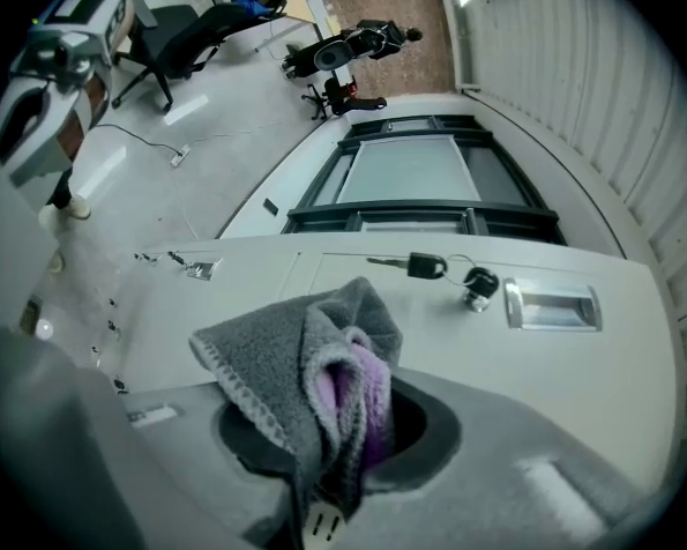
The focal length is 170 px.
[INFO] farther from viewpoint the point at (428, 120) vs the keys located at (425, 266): point at (428, 120)
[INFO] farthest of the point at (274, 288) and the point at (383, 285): point at (274, 288)
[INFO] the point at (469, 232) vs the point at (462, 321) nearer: point at (462, 321)
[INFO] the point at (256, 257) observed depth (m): 0.219
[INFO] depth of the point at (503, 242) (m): 0.127
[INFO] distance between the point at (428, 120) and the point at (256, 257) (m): 3.618
